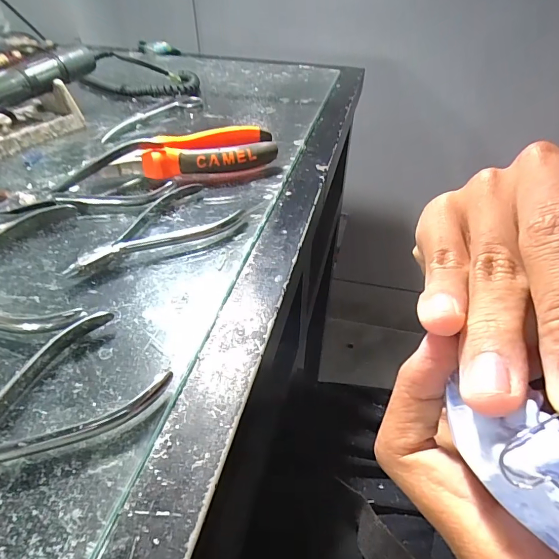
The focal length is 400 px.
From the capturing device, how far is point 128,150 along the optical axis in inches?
12.27

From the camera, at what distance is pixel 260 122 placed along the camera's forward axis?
1.399 ft

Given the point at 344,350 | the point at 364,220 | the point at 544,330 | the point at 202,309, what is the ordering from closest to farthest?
the point at 544,330 → the point at 202,309 → the point at 364,220 → the point at 344,350

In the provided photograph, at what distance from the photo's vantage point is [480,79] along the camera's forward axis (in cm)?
78.4

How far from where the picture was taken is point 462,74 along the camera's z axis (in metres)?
0.79

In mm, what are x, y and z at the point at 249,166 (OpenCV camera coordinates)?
(-25, -93, 327)

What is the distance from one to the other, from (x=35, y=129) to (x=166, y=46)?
31.6 cm

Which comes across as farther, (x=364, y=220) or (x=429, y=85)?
(x=364, y=220)

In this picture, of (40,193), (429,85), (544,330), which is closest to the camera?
(544,330)

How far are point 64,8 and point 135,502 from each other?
29.70 inches

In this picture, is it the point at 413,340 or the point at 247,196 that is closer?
the point at 247,196

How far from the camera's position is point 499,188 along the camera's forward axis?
134 millimetres

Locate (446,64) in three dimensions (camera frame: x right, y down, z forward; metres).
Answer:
(0.329, -0.424, 0.782)

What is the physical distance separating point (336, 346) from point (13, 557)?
1.03 metres

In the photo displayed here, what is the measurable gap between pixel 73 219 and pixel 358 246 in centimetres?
81.1

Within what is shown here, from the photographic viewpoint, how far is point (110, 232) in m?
0.28

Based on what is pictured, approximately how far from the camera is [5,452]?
0.16 metres

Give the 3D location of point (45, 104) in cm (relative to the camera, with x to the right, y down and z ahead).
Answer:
(-24.3, -18.1, 41.0)

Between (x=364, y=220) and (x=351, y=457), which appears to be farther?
(x=364, y=220)

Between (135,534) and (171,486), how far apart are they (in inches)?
0.77

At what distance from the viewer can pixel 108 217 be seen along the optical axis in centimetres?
29.2

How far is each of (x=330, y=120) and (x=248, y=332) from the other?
302mm

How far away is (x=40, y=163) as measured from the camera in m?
0.35
